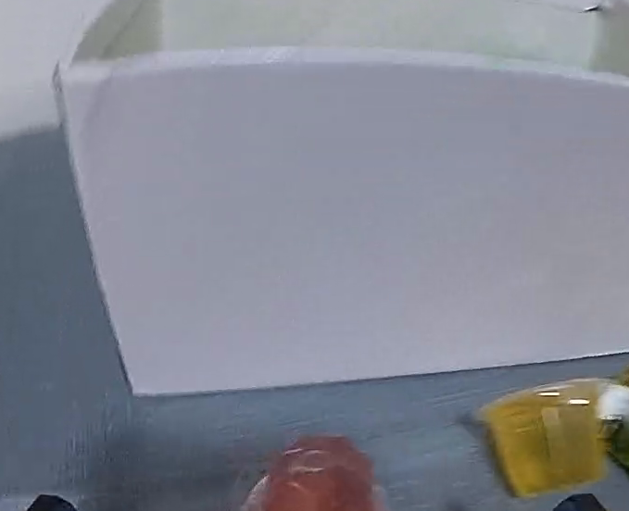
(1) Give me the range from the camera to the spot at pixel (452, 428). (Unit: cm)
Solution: Estimated at 18.8 centimetres.
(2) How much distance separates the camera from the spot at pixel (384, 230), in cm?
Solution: Maybe 16.2 centimetres.
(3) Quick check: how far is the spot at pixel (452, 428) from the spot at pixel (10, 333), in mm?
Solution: My estimate is 181 millimetres.
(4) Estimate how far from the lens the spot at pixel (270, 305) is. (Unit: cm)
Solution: Roughly 17.5 centimetres from the viewpoint.
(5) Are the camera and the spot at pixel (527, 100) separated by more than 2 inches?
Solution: yes
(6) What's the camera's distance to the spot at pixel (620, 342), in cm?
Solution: 21.5 centimetres from the camera.
